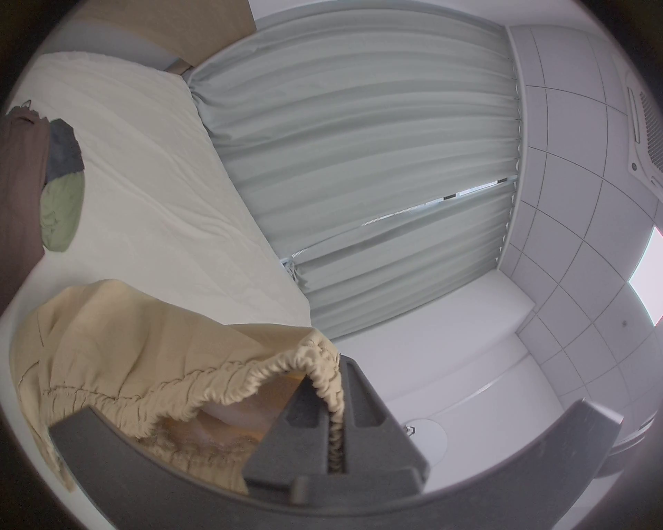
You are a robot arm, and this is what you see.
> Estimate depth: pixel (385, 295). Measure in centimeters.
179
> Using depth, how far is pixel (198, 262) from pixel (206, 248), in centimeters?
9
> Tell me the distance from the viewpoint to pixel (206, 248). Measure in centimeters.
56
> Check whether the distance from the camera to pixel (415, 313) is below 140cm. Reply YES or NO.
NO
> Along the viewing direction, how far away is pixel (198, 262), in centimeters?
49
> What's the spatial distance between pixel (415, 313) and pixel (385, 295), in centimeters?
65
> Would you say pixel (448, 149) lies more than 200cm from where the camera is? Reply YES or NO.
NO
